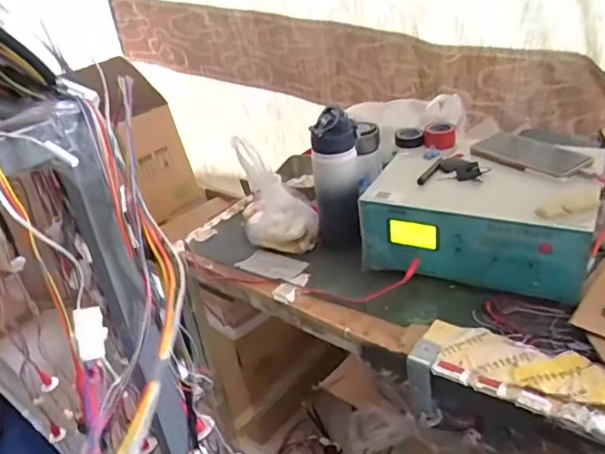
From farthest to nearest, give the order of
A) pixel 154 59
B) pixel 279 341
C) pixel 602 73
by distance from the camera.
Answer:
pixel 154 59, pixel 279 341, pixel 602 73

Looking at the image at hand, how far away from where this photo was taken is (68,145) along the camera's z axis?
40.3cm

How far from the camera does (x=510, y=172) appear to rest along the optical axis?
0.762 meters

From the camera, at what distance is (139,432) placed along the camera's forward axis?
0.991ft

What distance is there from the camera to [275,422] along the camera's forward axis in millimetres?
1559

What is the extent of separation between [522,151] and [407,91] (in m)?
0.295

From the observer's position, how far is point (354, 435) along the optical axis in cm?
99.4

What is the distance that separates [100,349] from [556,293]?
0.621 meters

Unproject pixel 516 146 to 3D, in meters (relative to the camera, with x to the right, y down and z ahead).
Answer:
(0.440, -0.165, 1.078)

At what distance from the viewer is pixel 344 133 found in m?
0.811

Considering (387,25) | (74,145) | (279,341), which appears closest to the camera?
(74,145)

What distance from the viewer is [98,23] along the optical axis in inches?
82.70

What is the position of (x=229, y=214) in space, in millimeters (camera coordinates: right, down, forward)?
(-148, -25, 1053)

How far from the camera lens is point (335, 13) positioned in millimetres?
1226

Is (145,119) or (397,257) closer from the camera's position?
(397,257)

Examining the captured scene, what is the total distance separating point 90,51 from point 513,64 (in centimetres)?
176.5

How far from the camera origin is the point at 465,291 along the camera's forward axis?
75.7 cm

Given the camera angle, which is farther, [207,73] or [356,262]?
[207,73]

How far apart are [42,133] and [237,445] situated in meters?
1.012

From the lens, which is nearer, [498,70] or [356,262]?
[356,262]

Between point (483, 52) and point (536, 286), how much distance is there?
54.1 cm

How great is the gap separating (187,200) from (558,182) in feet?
3.986

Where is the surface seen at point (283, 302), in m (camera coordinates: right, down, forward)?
(-0.030, 0.117, 0.804)
